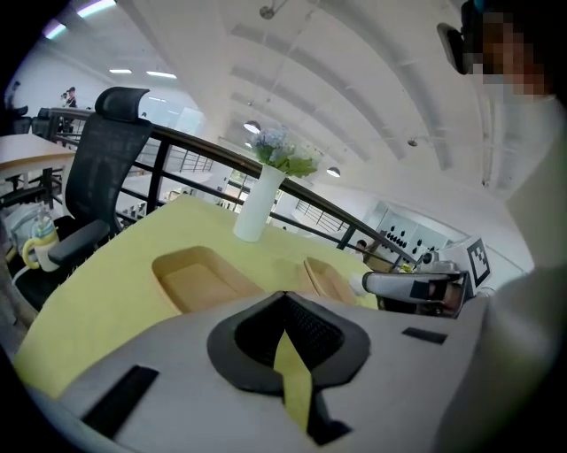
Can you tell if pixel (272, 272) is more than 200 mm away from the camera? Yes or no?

Yes

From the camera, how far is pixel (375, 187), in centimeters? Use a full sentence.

The estimated depth of pixel (375, 187) from the camera is 410 cm.

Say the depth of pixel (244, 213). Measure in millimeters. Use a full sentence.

The distance from the camera to pixel (244, 213) is 391 mm.

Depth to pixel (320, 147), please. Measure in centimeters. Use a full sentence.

The distance from the camera to pixel (320, 147) is 481 cm.

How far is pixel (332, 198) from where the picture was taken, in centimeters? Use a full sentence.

In this image, the depth of pixel (332, 198) is roughly 561 cm.

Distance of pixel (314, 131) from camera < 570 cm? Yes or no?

Yes

